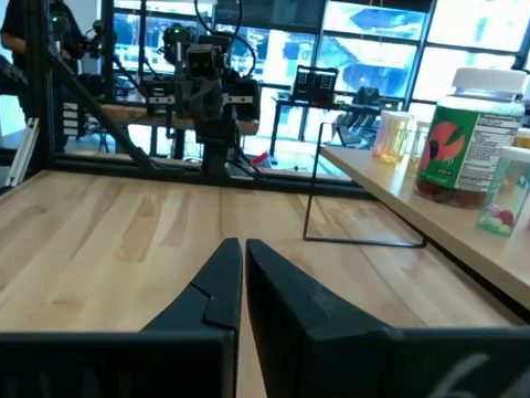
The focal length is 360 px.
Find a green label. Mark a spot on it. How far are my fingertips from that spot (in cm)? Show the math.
Where the fingertips would meet: at (250, 256), depth: about 10.9 cm
Green label: at (468, 134), depth: about 28.9 cm
Forward = object depth - fingertip depth = 28.9 - 10.9 = 18.0 cm
Right of the fingertips: about 19.6 cm
Down from the fingertips: about -6.8 cm
Straight-line distance = sqrt(forward^2 + right^2 + down^2) = sqrt(18.0^2 + 19.6^2 + (-6.8)^2) = 27.5 cm
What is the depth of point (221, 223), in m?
0.582
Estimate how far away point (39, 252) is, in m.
0.445
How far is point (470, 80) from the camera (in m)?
0.288
